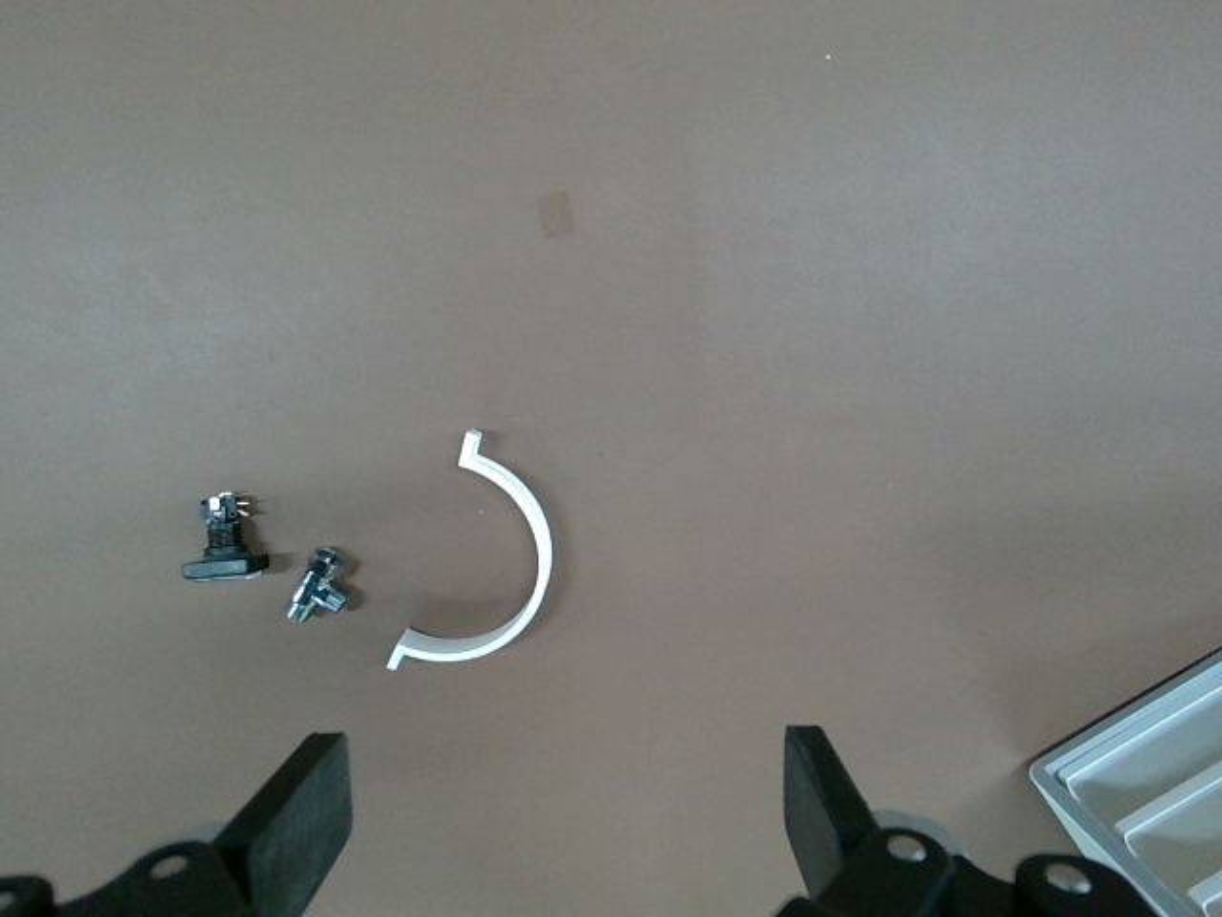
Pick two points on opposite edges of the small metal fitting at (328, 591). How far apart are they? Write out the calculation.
True size: about 3.6 cm
Endpoints: (303, 579), (346, 600)
Apparent size = sqrt((346 - 303)^2 + (600 - 579)^2) = 48 px
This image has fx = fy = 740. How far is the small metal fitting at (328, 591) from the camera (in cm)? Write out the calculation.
Depth = focal length * true size / apparent size = 740 * 3.6 / 48 = 55.5 cm
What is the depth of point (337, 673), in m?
0.585
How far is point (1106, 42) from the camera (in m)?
0.497
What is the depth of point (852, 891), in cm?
9.5
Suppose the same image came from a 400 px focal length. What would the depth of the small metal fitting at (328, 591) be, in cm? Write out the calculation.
Depth = focal length * true size / apparent size = 400 * 3.6 / 48 = 30.0 cm
